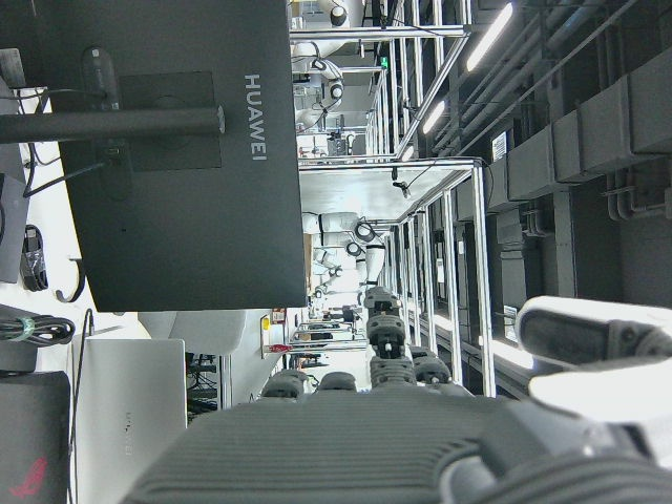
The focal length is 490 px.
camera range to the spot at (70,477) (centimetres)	72
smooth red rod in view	No.
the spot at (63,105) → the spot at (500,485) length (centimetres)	74
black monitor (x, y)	(180,147)
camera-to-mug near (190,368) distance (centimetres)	Not found.
